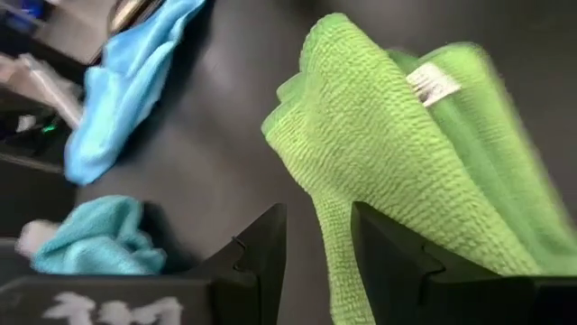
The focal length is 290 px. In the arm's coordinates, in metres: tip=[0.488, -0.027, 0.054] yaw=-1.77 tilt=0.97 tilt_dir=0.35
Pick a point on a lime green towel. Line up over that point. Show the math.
Lime green towel: at (335, 263)
Going straight down, the gripper lands at: (330, 219)
Error right in the image ≈ -0.002 m
Error up in the image ≈ -0.016 m
Image right, in the arm's axes = (cos(yaw), sin(yaw)) = (cos(-1.77), sin(-1.77)) = (-0.198, -0.980)
Image up, in the arm's axes = (-sin(yaw), cos(yaw)) = (0.980, -0.198)
Move = error right × image right + error up × image up = -0.002 × (-0.198, -0.980) + (-0.016) × (0.980, -0.198) = (-0.015, 0.005) m
Target = tip + move = (0.488, -0.027) + (-0.015, 0.005) = (0.473, -0.022) m
Length of the move = √((-0.015)² + 0.005²) = 0.016 m
Lined up to begin with (within 0.02 m)? 0.016 < 0.02, so yes
